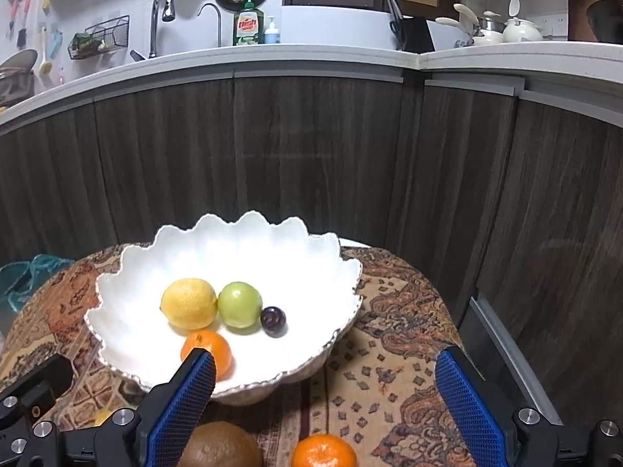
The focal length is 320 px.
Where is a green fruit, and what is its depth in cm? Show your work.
Position in the image: (241, 306)
Opposite edges: (239, 281), (239, 330)
Apparent span = 330 - 281 = 49 px
True span ≈ 4.9 cm
Distance = focal length * true span / apparent span = 320 * 4.9 / 49 = 32.0 cm
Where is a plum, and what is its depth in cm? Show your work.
Position in the image: (273, 319)
Opposite edges: (271, 306), (276, 338)
Apparent span = sqrt((276 - 271)^2 + (338 - 306)^2) = 32 px
True span ≈ 3.3 cm
Distance = focal length * true span / apparent span = 320 * 3.3 / 32 = 33.0 cm
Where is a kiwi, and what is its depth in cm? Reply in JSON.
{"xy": [221, 461], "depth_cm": 16.7}
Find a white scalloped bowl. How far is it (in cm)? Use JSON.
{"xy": [315, 259], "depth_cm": 37.4}
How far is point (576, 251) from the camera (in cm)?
26.2
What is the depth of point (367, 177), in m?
0.775
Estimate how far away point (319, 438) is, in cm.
19.7
